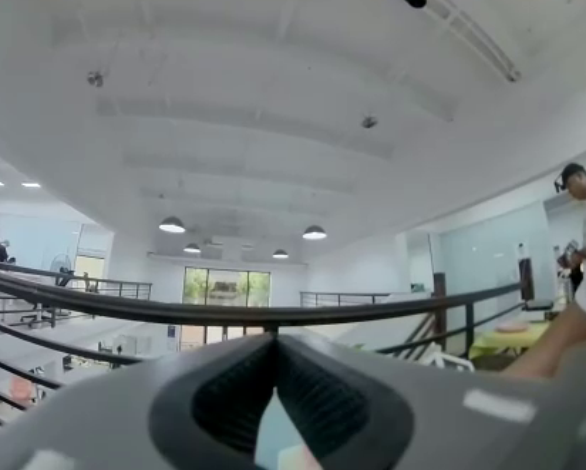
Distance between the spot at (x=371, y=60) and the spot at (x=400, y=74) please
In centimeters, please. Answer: 47.6 centimeters
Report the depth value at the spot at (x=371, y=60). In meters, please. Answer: 2.263 meters
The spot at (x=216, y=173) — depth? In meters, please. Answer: 4.580 meters
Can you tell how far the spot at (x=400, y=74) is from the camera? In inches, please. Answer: 94.5 inches
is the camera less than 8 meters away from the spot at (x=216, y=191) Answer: yes
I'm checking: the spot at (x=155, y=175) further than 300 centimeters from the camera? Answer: yes
